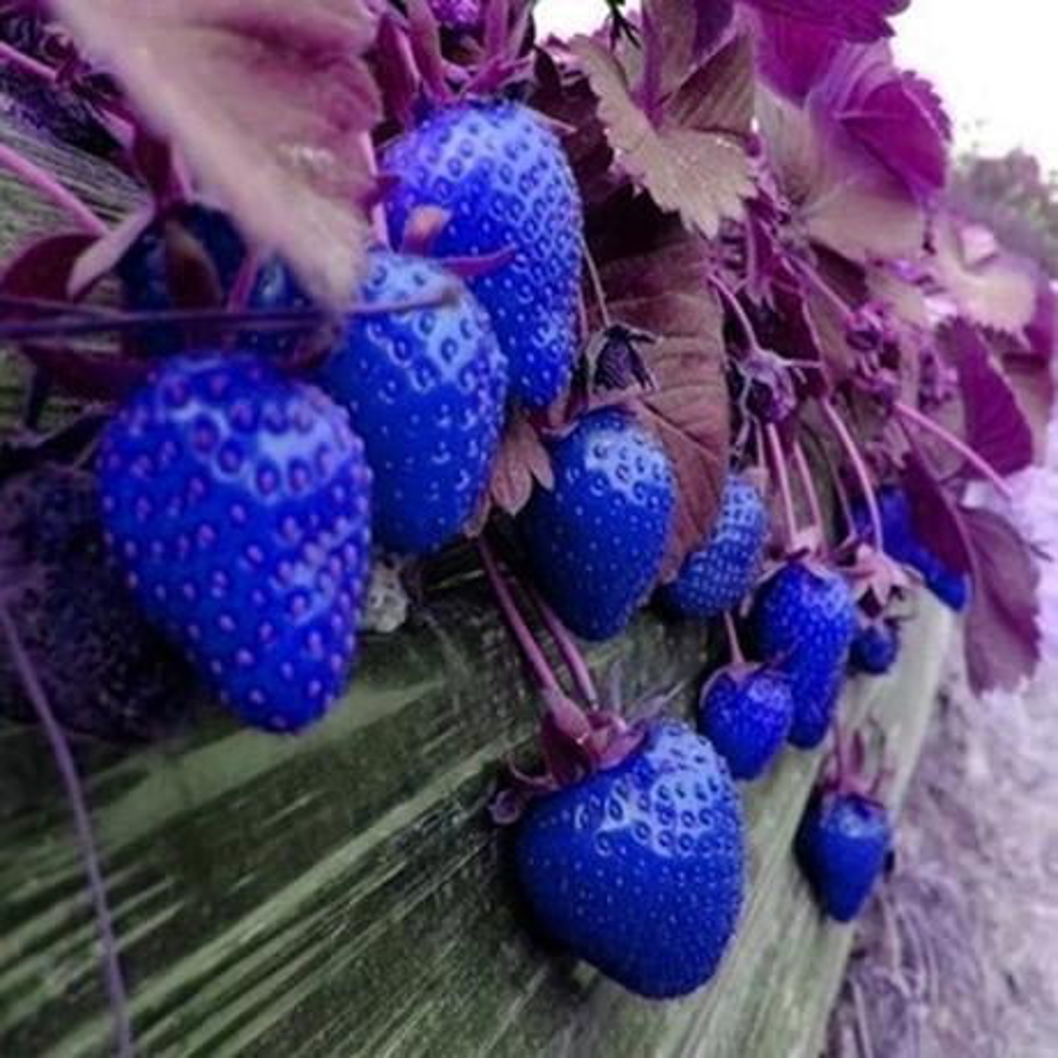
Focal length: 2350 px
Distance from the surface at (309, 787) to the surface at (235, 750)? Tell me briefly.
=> Around 17 millimetres.
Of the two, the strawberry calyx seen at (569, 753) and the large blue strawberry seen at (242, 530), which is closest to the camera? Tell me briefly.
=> The large blue strawberry, it seems.
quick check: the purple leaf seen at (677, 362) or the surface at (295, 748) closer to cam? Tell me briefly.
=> The surface at (295, 748) is closest.
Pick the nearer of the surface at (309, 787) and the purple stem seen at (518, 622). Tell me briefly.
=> That's the surface at (309, 787).
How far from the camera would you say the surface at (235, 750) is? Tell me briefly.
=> Roughly 282 millimetres from the viewpoint.
